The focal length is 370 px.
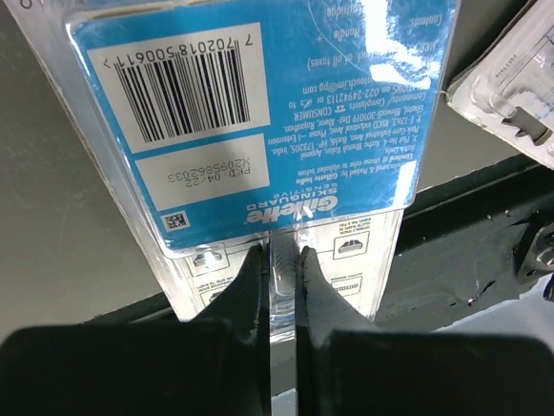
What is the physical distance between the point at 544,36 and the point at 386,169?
68mm

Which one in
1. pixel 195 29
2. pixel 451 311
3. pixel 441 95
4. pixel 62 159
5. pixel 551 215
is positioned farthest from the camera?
pixel 451 311

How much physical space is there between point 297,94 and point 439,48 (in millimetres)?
34

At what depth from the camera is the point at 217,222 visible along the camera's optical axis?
0.109 m

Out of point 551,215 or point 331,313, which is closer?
point 331,313

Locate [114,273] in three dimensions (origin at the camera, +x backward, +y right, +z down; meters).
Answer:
(-0.140, -0.061, 0.025)

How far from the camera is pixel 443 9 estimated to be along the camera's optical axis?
7.8 cm

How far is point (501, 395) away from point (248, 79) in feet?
0.232

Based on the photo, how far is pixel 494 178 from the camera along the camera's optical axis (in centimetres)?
19.3

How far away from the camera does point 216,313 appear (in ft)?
0.269

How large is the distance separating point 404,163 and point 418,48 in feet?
0.112

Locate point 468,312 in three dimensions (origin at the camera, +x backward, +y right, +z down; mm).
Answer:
(-264, 138, 75)

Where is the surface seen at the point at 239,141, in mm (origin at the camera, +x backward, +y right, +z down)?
(-91, -9, -16)

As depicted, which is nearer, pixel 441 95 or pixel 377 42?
pixel 377 42

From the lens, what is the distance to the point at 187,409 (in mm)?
30

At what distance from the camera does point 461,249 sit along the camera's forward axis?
20.3 cm

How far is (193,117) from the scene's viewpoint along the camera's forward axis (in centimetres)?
8.4

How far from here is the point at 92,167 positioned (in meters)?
0.106

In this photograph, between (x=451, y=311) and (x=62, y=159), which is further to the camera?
(x=451, y=311)

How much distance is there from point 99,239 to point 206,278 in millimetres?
38

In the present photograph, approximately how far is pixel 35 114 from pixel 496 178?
20.3cm

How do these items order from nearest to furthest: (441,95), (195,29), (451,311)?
(195,29), (441,95), (451,311)

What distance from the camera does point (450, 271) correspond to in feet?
0.709
